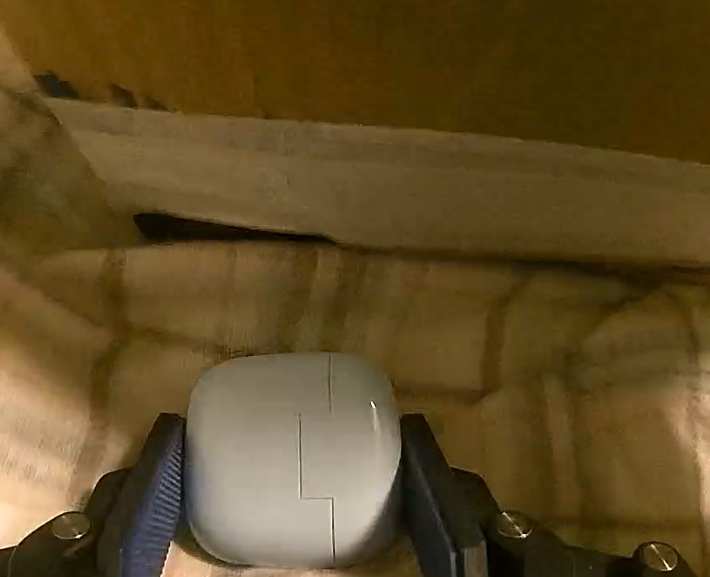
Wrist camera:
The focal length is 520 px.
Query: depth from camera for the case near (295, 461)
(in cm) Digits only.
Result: 10.1
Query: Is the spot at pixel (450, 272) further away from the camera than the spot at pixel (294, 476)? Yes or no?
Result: Yes
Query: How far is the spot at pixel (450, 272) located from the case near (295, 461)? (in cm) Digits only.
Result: 6.0
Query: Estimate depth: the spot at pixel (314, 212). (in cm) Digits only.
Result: 10.5
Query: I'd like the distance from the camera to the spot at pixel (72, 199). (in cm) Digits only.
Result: 12.0
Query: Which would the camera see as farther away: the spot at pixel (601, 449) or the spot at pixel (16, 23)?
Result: spot at pixel (601, 449)
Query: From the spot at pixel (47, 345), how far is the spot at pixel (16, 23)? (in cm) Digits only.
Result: 7.3
